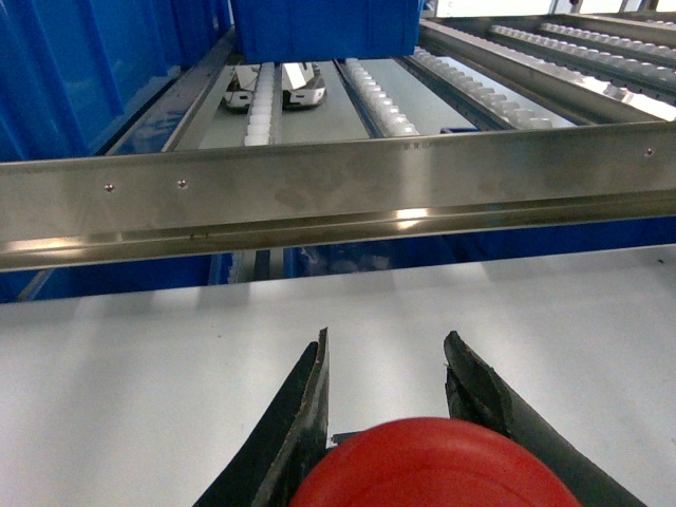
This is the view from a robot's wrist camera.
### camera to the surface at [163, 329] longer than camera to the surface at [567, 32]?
no

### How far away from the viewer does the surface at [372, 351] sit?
~16.1 in

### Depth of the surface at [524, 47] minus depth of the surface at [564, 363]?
~23.8 in

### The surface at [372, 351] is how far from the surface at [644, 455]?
~9.2 in

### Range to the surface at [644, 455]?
~13.3 in

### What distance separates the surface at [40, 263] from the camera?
~14.8 in

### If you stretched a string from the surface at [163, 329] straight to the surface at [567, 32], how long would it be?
~46.9 in

